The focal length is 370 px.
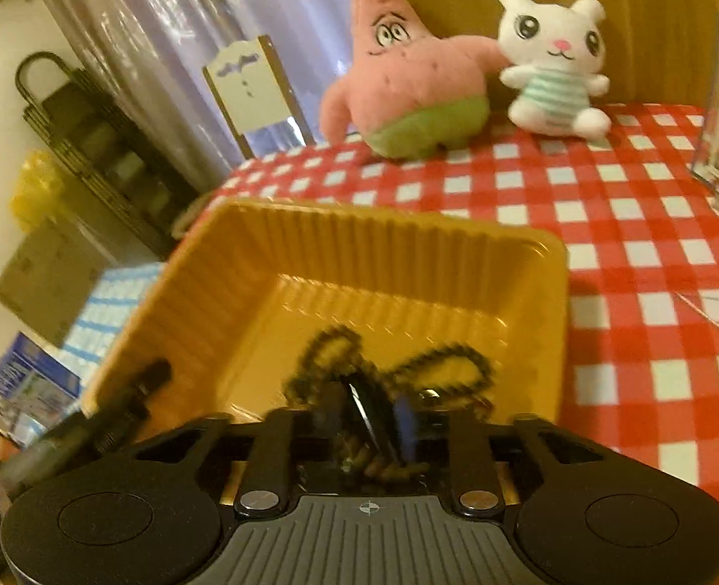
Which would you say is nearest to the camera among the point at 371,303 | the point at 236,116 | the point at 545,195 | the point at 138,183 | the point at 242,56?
the point at 371,303

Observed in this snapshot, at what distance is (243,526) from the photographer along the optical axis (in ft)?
0.16

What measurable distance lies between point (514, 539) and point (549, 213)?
305mm

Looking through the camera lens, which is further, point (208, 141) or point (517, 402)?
point (208, 141)

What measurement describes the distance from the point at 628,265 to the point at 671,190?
0.12 meters

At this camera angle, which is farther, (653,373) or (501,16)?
(501,16)

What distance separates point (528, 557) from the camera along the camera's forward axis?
0.04m

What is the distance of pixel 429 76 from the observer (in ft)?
1.08

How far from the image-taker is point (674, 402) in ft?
0.52

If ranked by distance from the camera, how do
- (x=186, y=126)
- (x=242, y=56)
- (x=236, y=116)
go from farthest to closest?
(x=186, y=126), (x=236, y=116), (x=242, y=56)

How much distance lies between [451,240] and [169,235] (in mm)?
2041

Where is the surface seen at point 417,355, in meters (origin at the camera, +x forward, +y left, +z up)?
(0.241, -0.038, -0.041)

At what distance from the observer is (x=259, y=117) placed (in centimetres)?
138.7

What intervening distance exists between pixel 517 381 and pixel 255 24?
150.0cm

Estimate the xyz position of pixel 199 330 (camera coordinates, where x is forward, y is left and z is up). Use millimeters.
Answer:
(269, 123, -28)

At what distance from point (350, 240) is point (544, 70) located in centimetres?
27.1

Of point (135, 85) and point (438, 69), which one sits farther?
point (135, 85)

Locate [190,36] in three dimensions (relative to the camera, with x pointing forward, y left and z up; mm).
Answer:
(1194, 716, 1080)

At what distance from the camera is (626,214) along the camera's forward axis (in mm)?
256

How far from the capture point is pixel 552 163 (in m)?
0.33

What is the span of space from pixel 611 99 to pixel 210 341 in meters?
0.53

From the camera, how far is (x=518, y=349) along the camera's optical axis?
0.680 ft

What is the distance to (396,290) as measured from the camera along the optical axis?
0.28 meters
